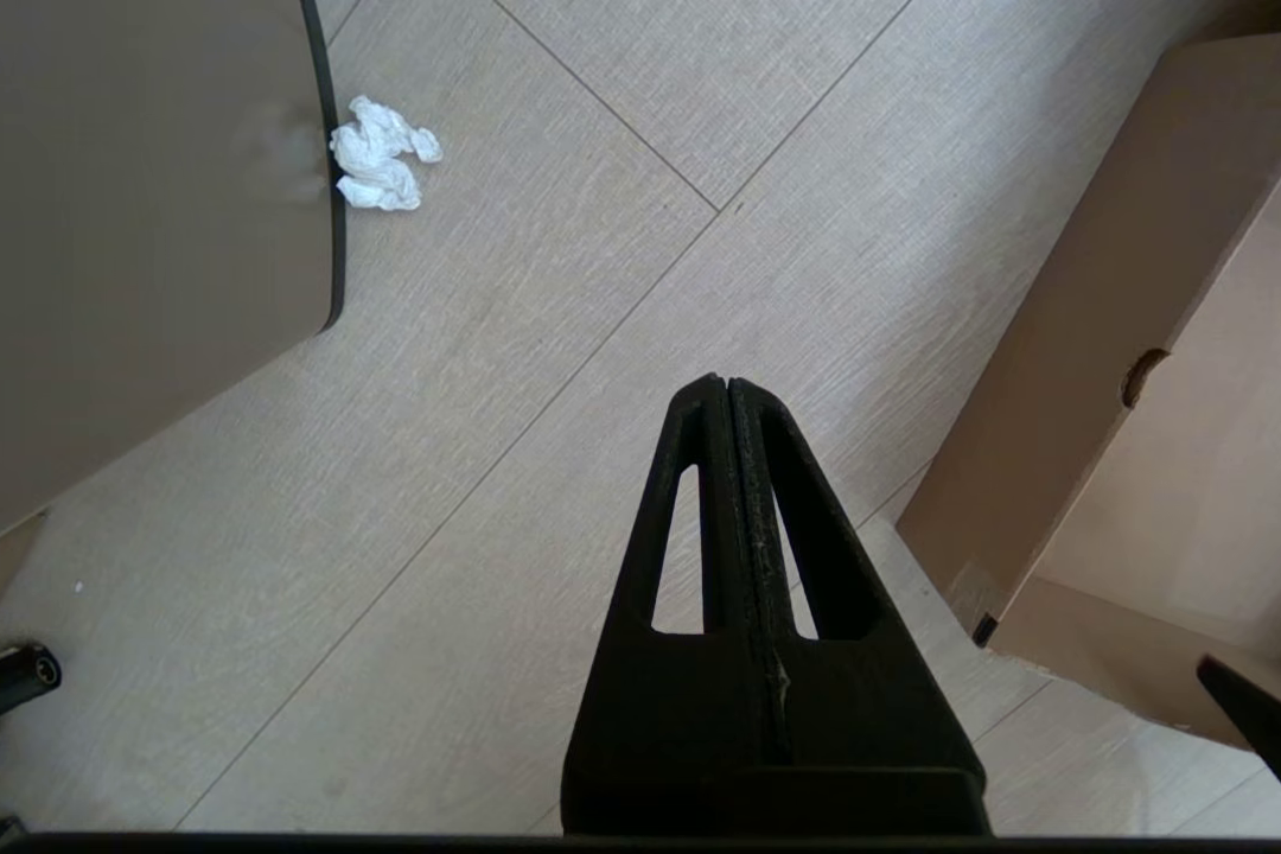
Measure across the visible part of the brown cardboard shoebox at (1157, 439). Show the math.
Real size ≈ 35.2 cm
Edges: (1157, 68), (1157, 719)
Size in the image = 719 - 68 = 651 px
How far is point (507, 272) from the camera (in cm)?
44.4
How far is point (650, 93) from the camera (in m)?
0.412
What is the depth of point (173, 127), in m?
0.270
